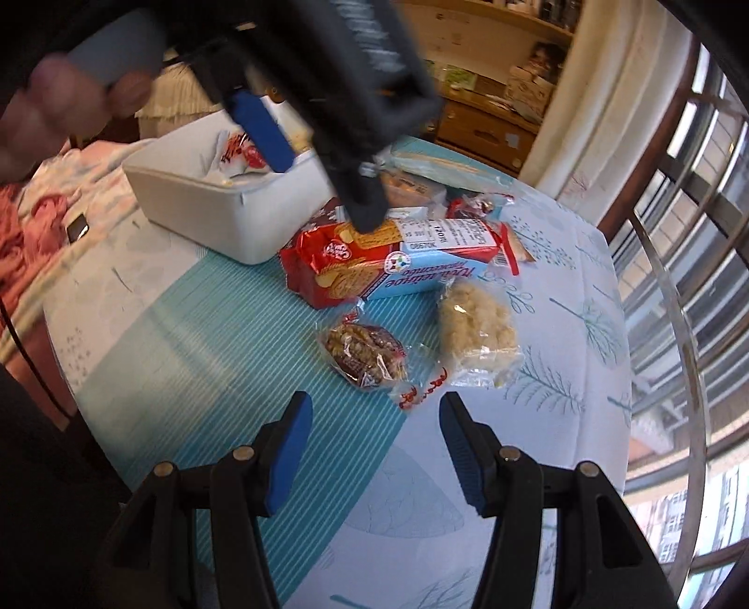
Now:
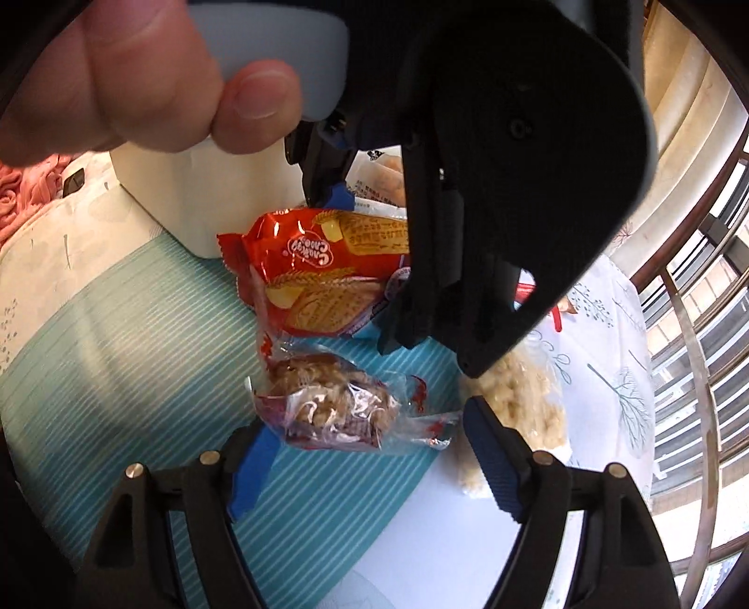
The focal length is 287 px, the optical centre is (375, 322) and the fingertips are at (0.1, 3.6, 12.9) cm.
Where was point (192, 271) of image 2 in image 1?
[244, 275]
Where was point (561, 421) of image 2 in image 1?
[512, 332]
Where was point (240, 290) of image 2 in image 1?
[290, 281]
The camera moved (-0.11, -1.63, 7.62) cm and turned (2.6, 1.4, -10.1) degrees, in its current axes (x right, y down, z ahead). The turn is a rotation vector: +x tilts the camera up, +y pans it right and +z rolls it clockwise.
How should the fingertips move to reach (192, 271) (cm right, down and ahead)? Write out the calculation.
In image 1: (244, 275)
Lens distortion: too large to triangulate
Depth ≈ 15.1 cm
Right of the camera ≈ -11.5 cm
Down from the camera ≈ -3.2 cm
Offset = (right, down, depth) − fingertips = (-11.5, -3.2, 15.1) − (0.1, 3.6, 12.9) = (-11.6, -6.8, 2.2) cm
Would closing now pinch that exact spot? no
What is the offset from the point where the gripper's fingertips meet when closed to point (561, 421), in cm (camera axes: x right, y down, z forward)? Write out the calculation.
In image 1: (512, 332)
Lens distortion: too large to triangulate
Depth ≈ 12.0 cm
Right of the camera ≈ 9.7 cm
Down from the camera ≈ 5.1 cm
Offset = (right, down, depth) − fingertips = (9.7, 5.1, 12.0) − (0.1, 3.6, 12.9) = (9.6, 1.5, -0.9) cm
Would closing now pinch that exact spot? no
